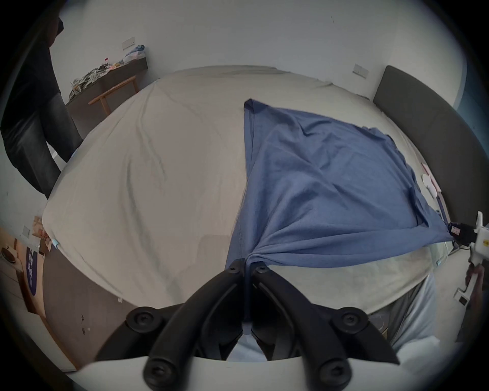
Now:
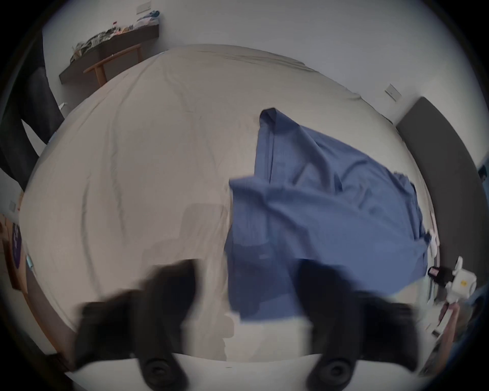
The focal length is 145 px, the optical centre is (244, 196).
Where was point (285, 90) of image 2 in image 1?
[262, 89]
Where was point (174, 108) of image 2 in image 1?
[182, 112]
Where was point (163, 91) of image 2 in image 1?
[168, 103]
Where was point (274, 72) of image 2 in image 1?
[252, 77]
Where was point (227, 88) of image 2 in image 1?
[217, 94]
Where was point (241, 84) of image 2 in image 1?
[227, 90]
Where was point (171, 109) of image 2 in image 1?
[179, 113]
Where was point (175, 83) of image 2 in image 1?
[176, 97]
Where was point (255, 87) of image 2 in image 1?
[238, 91]
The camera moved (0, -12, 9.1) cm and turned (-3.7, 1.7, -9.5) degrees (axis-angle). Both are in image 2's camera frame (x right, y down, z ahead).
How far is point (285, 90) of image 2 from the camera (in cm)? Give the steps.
In image 1: (262, 89)
Lens distortion: too large to triangulate
Depth by eye ~ 40.0 cm
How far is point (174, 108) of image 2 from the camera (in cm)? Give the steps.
In image 1: (182, 112)
Lens distortion: too large to triangulate
Depth by eye ~ 27.2 cm
